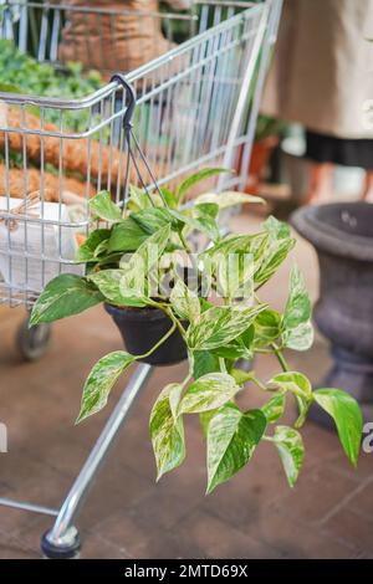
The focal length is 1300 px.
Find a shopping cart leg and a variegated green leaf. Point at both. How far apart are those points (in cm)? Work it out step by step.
Shopping cart leg: at (83, 481), depth: about 191.8 cm
Variegated green leaf: at (167, 434), depth: about 165.8 cm
Gap in the image plane: about 16.0 cm
Depth gap = 191.8 - 165.8 = 26.0 cm
Straight-line distance = sqrt(gap in the image plane^2 + depth gap^2) = sqrt(16.0^2 + 26.0^2) = 30.5 cm
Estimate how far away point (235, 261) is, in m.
1.69
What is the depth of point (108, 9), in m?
2.20
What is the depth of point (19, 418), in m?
2.40
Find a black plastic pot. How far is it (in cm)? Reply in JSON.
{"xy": [148, 334], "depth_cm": 179.8}
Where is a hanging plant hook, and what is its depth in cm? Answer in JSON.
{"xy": [137, 146], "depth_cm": 169.4}
